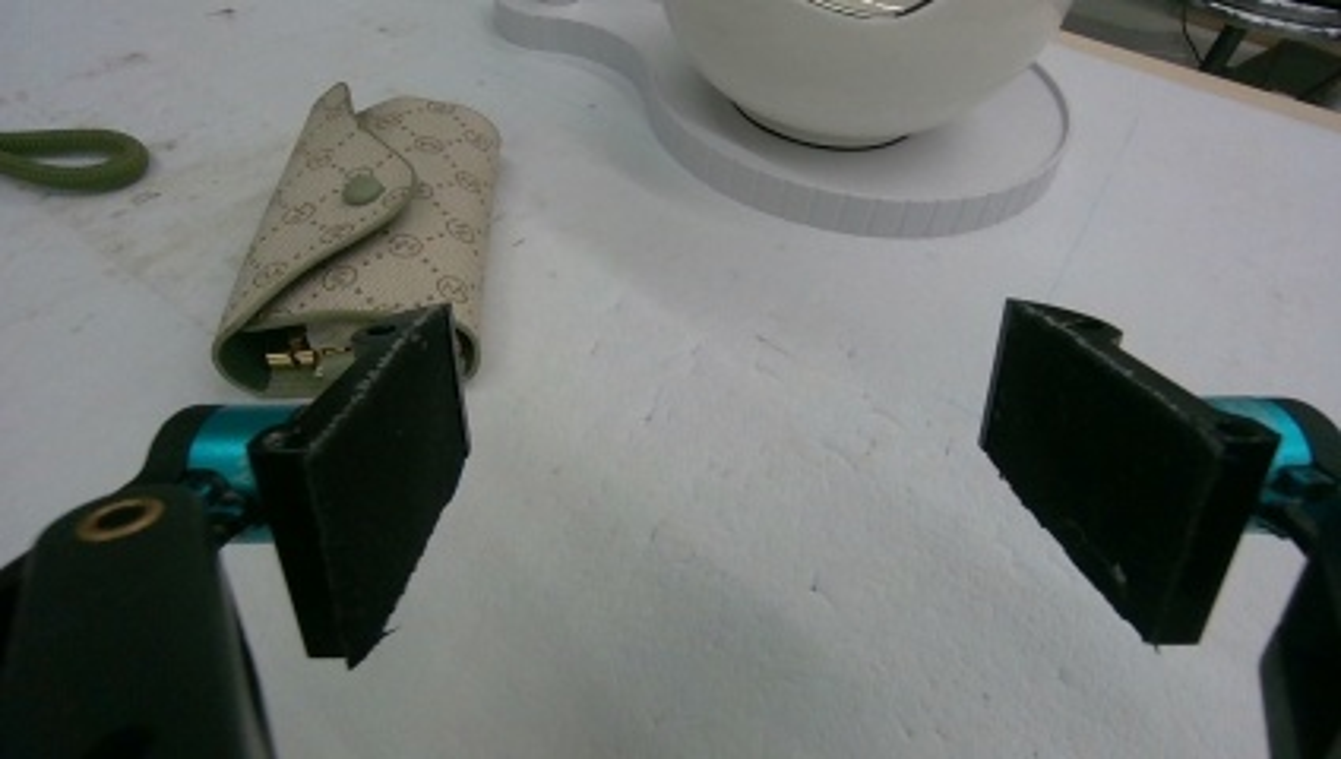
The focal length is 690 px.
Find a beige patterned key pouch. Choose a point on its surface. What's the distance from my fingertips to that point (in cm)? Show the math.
Where the fingertips would meet: pixel (723, 431), depth ≈ 11.2 cm
Beige patterned key pouch: pixel (371, 245), depth ≈ 17.6 cm
Ahead = object depth - fingertip depth = 17.6 - 11.2 = 6.4 cm
Right of the fingertips ≈ -8.5 cm
Down from the fingertips ≈ -4.3 cm
Distance = √(ahead² + right² + down²) = √(6.4² + (-8.5)² + (-4.3)²) = 11.5 cm
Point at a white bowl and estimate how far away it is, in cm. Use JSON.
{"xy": [849, 71], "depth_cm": 19.6}
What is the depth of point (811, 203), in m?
0.231
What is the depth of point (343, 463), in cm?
7.5
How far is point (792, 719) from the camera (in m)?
0.135
